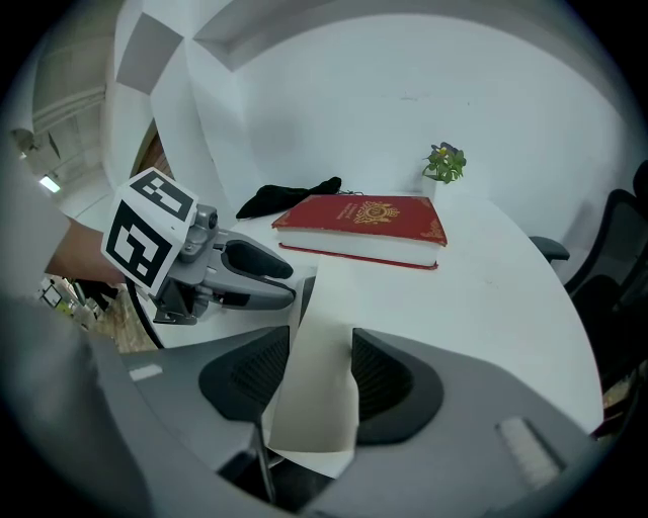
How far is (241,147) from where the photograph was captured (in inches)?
18.02

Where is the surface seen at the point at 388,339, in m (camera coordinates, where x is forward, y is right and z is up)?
(0.076, 0.037, -0.047)

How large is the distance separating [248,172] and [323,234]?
1.629 feet

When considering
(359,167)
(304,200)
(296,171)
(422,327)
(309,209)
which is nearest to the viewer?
(422,327)

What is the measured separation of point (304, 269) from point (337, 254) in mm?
59

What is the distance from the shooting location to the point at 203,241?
114 millimetres

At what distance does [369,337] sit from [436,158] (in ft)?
1.386

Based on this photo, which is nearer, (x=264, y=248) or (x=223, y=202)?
(x=264, y=248)

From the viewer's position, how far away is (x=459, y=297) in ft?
0.482

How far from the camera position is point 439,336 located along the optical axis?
0.401 feet

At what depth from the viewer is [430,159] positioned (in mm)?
303

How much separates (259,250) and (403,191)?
460mm

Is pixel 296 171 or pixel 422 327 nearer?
pixel 422 327

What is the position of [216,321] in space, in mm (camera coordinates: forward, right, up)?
(178, -150, -91)

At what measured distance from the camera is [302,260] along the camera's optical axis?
0.831ft

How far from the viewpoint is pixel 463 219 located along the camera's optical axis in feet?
0.880

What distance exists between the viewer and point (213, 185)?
41.0cm
